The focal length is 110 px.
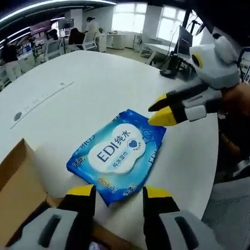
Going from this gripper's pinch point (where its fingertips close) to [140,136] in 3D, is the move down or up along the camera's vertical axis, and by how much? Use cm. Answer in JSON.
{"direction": "up", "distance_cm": 4.2}

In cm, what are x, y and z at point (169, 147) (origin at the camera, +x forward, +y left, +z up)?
(24.1, -10.6, -5.0)

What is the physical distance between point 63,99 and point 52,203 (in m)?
0.309

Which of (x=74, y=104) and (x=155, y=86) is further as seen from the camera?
(x=155, y=86)

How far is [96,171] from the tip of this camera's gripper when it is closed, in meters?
0.049

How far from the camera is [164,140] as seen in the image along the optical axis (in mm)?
251

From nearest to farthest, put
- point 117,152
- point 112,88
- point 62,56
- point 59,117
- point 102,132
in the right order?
point 117,152
point 102,132
point 59,117
point 112,88
point 62,56

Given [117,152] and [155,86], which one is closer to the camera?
[117,152]

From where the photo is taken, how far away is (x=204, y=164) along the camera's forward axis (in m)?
0.220

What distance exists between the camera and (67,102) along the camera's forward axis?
296mm

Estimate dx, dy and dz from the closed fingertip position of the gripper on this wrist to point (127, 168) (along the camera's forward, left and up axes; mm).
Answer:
(41, -12, -4)

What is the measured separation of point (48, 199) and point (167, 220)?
0.111 m

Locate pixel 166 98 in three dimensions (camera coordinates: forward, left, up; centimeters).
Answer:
(18.9, -7.6, 5.1)

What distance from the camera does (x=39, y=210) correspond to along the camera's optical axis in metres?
0.065

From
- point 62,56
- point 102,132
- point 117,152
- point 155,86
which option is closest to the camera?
point 117,152

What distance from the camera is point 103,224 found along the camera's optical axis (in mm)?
124

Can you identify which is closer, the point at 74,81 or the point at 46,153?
the point at 46,153

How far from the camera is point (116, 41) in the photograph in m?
3.320

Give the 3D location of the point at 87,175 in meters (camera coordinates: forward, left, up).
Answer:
(0.144, 0.055, -0.074)

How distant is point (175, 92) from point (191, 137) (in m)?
0.164

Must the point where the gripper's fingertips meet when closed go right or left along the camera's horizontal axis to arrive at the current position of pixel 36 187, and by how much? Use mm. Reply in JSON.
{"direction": "left", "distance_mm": 89}

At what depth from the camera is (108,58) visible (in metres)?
0.605

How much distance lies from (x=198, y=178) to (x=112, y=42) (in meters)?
4.673

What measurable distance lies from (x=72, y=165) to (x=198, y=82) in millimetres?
257

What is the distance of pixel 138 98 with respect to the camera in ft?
1.124

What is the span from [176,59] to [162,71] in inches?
9.95

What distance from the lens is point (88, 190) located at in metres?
0.081
